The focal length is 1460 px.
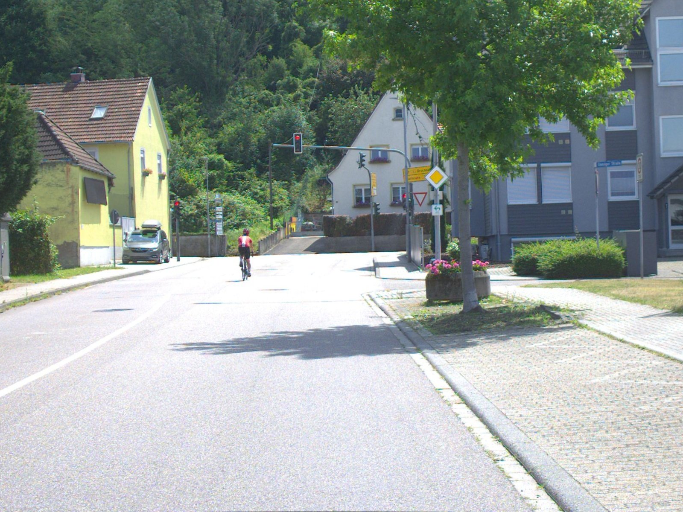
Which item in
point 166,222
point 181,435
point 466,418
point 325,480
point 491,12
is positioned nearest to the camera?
point 325,480

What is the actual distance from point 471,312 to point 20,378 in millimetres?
9330

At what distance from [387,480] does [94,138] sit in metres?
67.4

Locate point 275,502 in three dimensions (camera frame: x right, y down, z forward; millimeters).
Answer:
(-371, 1379, 8225)

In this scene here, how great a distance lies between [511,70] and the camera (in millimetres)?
20792

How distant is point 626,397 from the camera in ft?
40.4

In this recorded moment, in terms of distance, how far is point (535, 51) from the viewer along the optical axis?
20702mm

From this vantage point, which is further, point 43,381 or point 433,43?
point 433,43

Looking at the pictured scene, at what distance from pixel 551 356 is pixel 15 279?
92.9 feet

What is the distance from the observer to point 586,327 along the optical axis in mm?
19330

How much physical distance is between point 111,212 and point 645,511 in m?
60.3

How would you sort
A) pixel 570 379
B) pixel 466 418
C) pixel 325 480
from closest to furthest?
1. pixel 325 480
2. pixel 466 418
3. pixel 570 379

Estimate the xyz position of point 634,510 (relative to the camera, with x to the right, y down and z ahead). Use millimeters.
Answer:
(1547, 1338, 7757)

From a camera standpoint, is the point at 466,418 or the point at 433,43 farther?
the point at 433,43

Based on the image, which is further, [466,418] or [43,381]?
[43,381]

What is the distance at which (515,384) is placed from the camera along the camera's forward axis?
546 inches

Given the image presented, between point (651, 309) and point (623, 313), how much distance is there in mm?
956

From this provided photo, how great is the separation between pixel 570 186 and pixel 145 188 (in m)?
26.8

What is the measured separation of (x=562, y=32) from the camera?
2178cm

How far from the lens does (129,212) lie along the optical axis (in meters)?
61.8

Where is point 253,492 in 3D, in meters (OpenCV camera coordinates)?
(-0.51, 1.37, 8.55)

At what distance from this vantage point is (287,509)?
8051mm

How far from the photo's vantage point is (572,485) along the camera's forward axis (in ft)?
28.1
